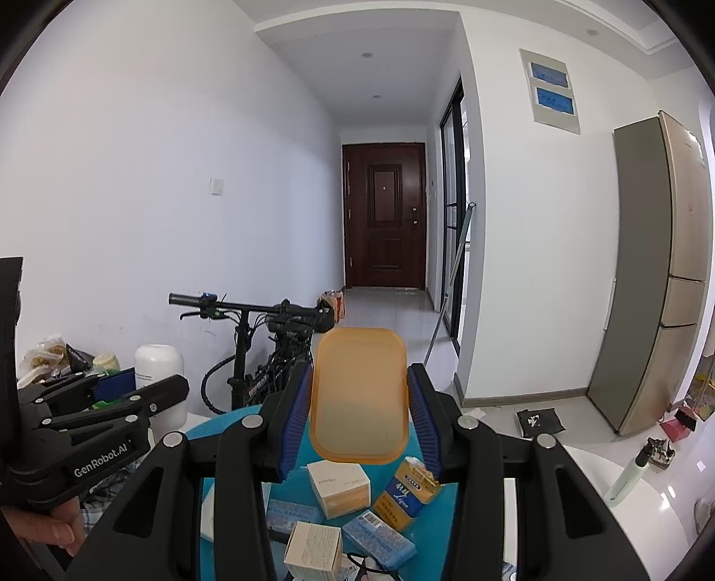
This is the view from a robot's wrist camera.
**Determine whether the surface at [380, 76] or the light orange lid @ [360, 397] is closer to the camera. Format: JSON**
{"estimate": "light orange lid @ [360, 397]"}

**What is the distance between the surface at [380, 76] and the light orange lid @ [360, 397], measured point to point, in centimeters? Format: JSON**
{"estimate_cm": 277.9}

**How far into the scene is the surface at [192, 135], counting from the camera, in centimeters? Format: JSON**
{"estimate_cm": 85.6}

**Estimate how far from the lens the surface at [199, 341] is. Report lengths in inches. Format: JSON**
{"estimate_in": 41.6}

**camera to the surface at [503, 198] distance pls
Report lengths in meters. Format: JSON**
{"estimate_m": 1.137}

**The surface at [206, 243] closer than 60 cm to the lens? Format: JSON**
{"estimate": false}

